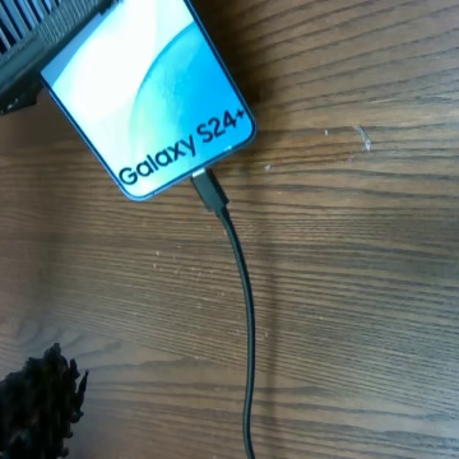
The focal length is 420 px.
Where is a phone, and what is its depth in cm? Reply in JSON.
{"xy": [137, 78], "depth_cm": 18.6}
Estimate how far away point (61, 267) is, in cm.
35.7
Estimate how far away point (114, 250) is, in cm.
31.9
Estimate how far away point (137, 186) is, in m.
0.206
